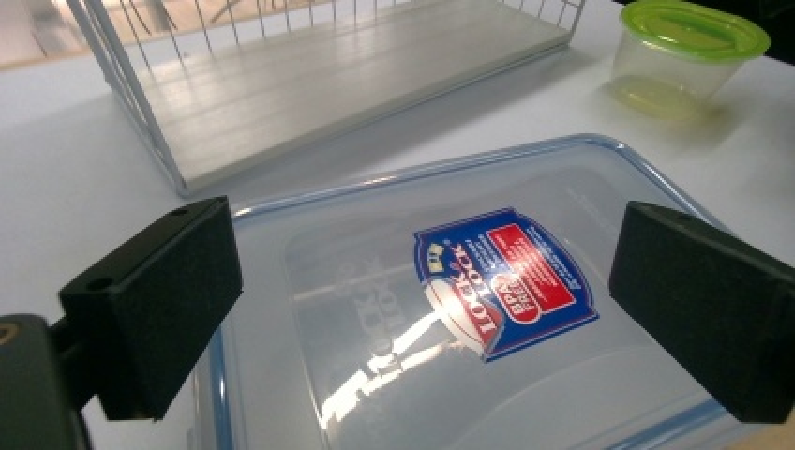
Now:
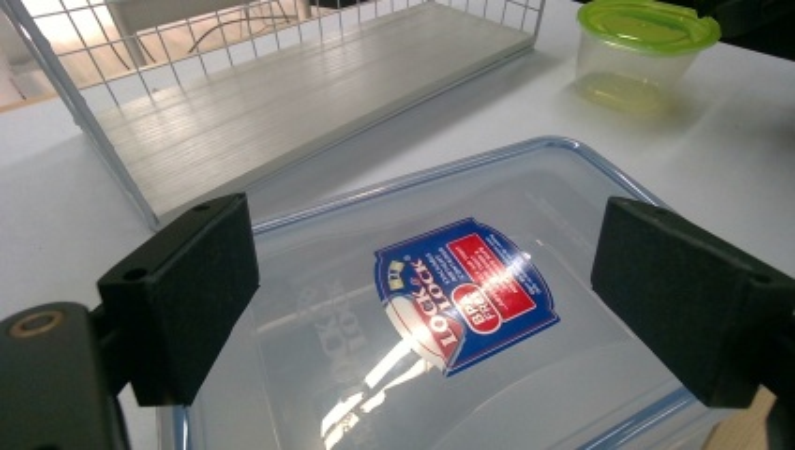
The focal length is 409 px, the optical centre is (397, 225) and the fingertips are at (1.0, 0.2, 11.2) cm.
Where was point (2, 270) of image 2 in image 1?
[31, 222]
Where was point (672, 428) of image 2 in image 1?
[699, 439]
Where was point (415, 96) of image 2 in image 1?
[448, 83]
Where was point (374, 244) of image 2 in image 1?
[413, 225]
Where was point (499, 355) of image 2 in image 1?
[537, 346]
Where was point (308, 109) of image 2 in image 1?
[339, 87]
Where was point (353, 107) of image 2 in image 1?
[385, 89]
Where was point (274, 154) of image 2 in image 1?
[305, 129]
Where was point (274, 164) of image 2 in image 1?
[305, 138]
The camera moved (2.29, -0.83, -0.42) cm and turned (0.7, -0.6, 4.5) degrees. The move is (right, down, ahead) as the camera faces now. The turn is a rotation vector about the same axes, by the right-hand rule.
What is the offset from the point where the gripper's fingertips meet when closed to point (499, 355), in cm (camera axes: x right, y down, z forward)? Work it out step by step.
Same point in image 1: (537, 346)
Lens distortion: small
Corrected for the turn = (537, 346) rotated by (-0.7, 0.6, -4.5) degrees = (552, 340)
Parallax in x = 552 − 499 = 53 px
Pixels from centre = 552 − 397 = 155 px
Depth = (focal length × move right − pixels from centre × move ahead) / parallax = (409 × 2.29 − 155 × (-0.42)) / 53 = (936.61 − (-65.1)) / 53 = 1001.71 / 53 = 18.9 cm
Right of the camera = (x − centre x) × depth / focal length = (499 − 397) × 18.9 / 409 = 4.7 cm
Down from the camera = (y − centre y) × depth / focal length = (355 − 225) × 18.9 / 409 = 6.0 cm
From the fingertips = (right, down, depth) − fingertips = (4.7, 6.0, 18.9) − (1.0, 0.2, 11.2) = (3.7, 5.8, 7.7) cm
Between the fingers? no
